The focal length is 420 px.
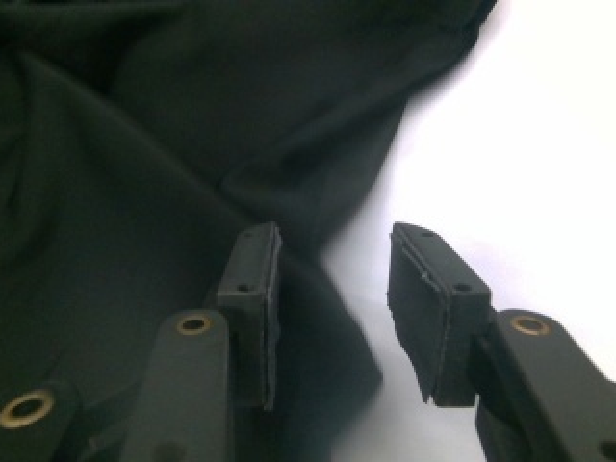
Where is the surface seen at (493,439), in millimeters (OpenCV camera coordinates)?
(28, 32, 64)

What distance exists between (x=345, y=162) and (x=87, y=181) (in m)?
0.10

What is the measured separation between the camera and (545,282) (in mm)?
133

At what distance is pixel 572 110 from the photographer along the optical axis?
165mm

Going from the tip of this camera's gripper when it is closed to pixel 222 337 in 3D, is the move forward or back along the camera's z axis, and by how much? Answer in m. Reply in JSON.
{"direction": "back", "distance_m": 0.048}

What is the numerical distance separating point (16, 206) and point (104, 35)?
8.4 centimetres

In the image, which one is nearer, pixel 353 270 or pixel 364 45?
pixel 353 270

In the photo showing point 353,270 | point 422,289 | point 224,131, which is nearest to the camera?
point 422,289

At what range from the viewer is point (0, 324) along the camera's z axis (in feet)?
0.46

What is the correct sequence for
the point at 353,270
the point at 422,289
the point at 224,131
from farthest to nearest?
the point at 224,131 > the point at 353,270 > the point at 422,289

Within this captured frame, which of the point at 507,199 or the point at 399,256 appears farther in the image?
the point at 507,199

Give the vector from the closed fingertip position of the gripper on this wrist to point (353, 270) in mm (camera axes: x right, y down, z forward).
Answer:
(8, 6, 16)

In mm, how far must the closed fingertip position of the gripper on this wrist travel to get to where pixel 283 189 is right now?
49

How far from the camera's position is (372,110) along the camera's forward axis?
16.7cm

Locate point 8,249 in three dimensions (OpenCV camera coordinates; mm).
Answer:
(-116, 7, 159)

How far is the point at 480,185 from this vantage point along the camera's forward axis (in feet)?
0.50

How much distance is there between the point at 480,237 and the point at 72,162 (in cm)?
15.7

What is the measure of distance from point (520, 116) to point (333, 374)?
128 millimetres

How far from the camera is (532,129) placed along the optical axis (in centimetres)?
16.2

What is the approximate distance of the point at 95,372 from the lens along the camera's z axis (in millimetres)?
122

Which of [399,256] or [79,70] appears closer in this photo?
[399,256]

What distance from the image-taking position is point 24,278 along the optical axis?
15.2cm

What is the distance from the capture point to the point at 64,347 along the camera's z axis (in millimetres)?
130

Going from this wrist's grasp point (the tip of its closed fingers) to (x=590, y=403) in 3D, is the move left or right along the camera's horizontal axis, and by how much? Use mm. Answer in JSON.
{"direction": "right", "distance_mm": 29}

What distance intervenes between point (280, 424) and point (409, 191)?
0.304 ft

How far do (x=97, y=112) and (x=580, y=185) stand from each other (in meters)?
0.18

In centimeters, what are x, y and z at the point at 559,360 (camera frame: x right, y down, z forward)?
(3.5, 1.8, 6.0)
